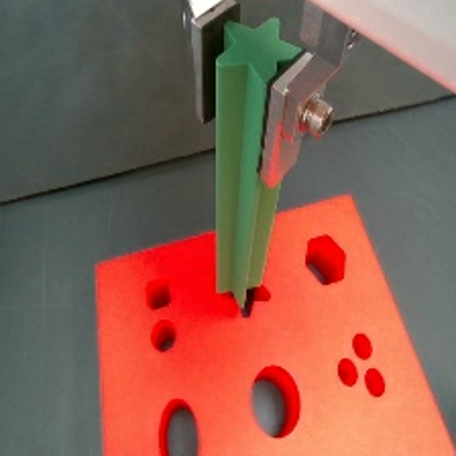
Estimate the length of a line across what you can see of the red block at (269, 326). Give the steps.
True size ≈ 23.5 cm
Edge pixels: (98, 326), (404, 326)
Size in pixels = 404 - 98 = 306 px
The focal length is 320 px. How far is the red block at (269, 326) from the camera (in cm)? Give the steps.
Depth = focal length × true size / size in pixels = 320 × 23.5 / 306 = 24.6 cm
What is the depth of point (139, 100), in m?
0.328
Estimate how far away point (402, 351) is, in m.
0.240
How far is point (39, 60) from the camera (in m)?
0.302
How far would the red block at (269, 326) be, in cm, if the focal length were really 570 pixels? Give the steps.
Depth = focal length × true size / size in pixels = 570 × 23.5 / 306 = 43.8 cm
